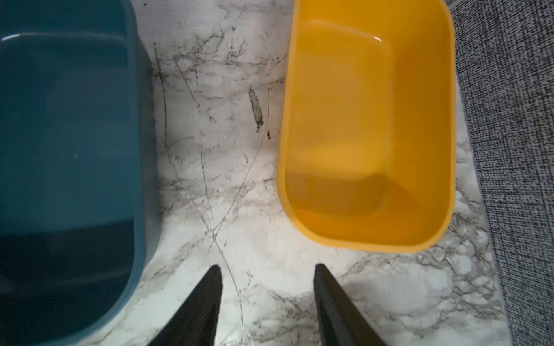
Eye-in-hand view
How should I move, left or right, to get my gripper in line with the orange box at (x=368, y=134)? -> Right.
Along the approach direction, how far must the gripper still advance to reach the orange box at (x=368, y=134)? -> 16.6 centimeters.
